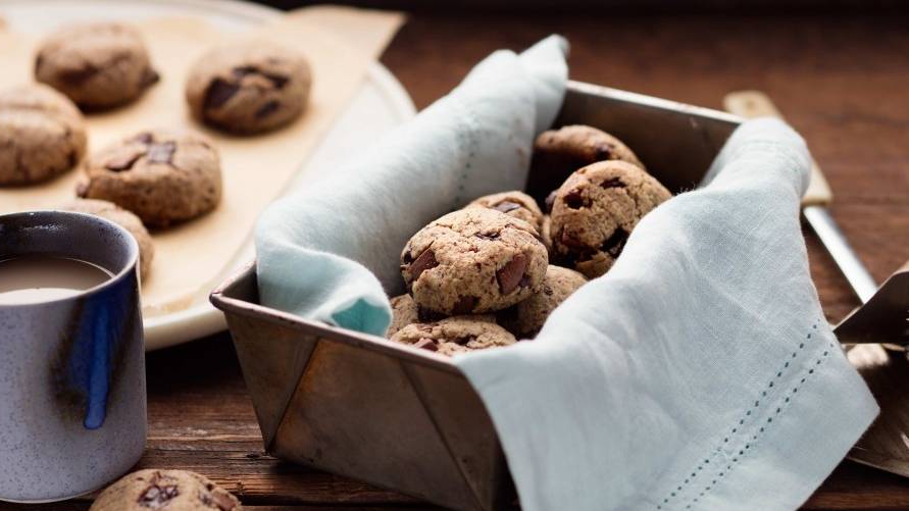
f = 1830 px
the metal loaf pan at (406, 384) physical width = 12.3 centimeters.
the chocolate chunk cookie at (157, 175) real width = 6.3 centimeters.
depth reading for the speckled ceramic mug at (23, 365) = 62.8 centimeters.
camera-to-coffee with milk in mug at (28, 279) distance = 66.7 centimeters.
the metal loaf pan at (406, 384) distance from lens = 62.7 centimeters.
